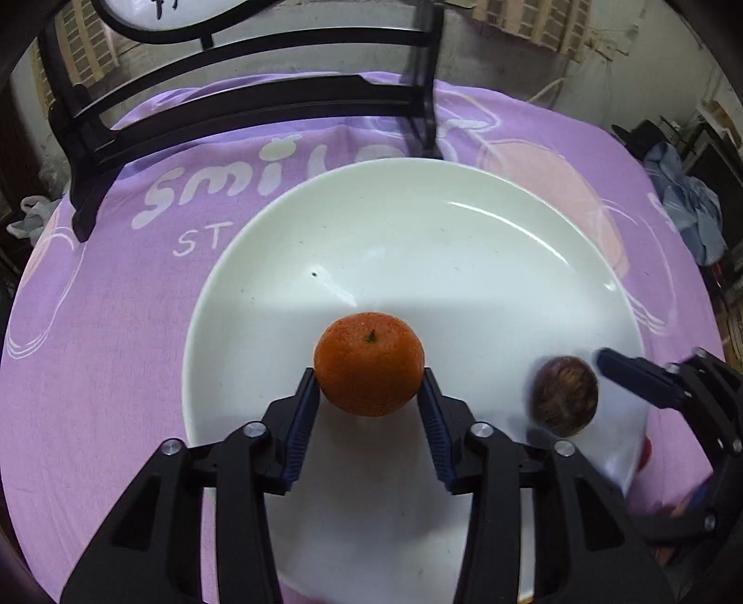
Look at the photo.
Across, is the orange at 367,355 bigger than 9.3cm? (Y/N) N
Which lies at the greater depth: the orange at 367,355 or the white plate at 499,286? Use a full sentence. Checking the orange at 367,355 against the white plate at 499,286, the farther from the camera turns out to be the white plate.
